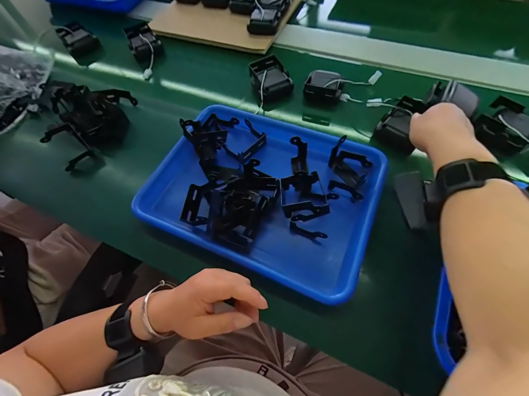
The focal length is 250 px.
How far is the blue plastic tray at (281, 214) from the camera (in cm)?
39.3
